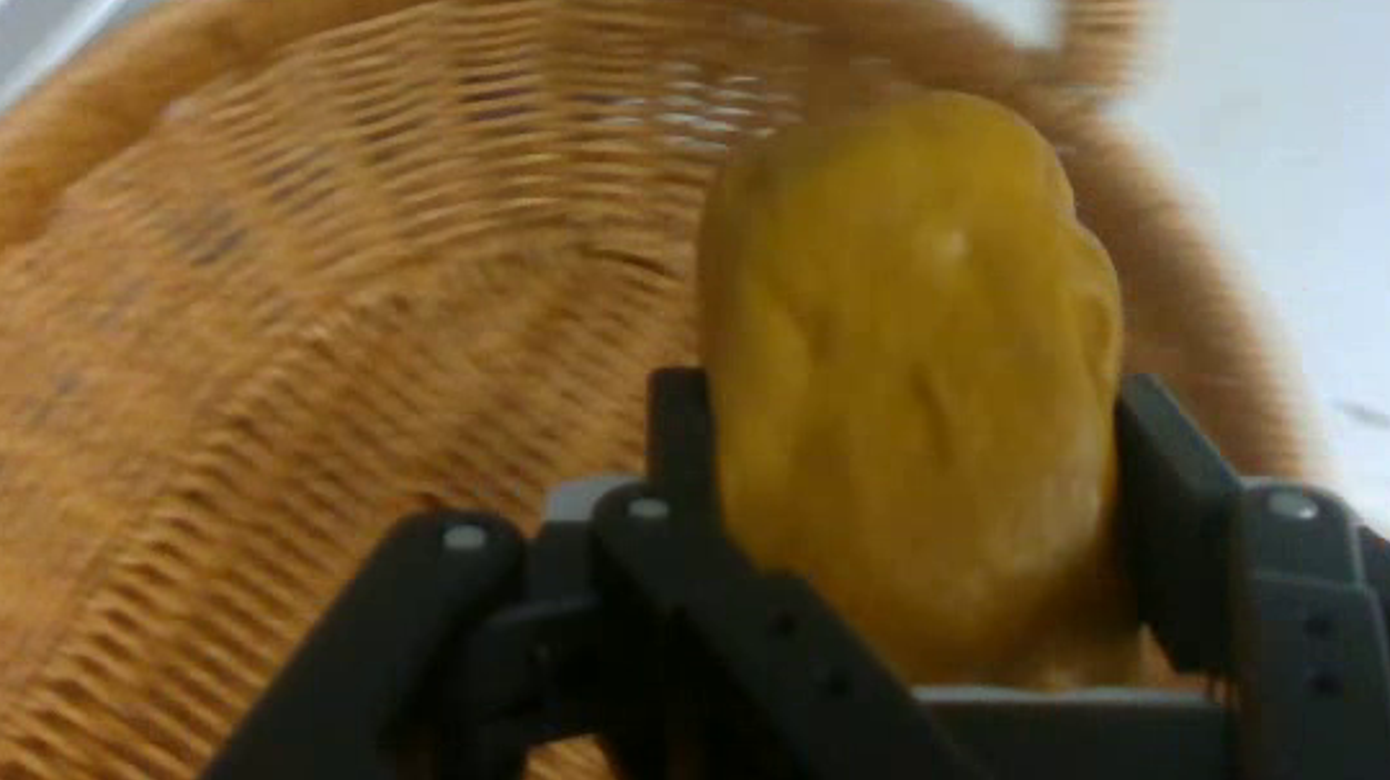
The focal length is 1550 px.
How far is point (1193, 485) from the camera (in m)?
0.142
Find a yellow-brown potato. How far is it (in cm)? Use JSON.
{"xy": [915, 374], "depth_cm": 15.4}
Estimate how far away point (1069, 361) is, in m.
0.155
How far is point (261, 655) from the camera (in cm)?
31.7
